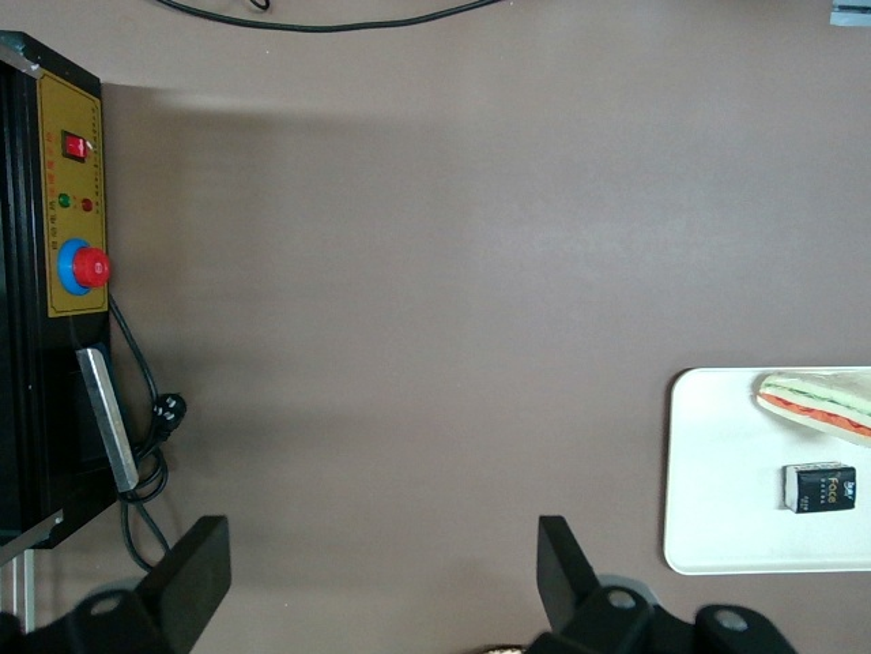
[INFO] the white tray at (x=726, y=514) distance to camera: 62.5 cm.
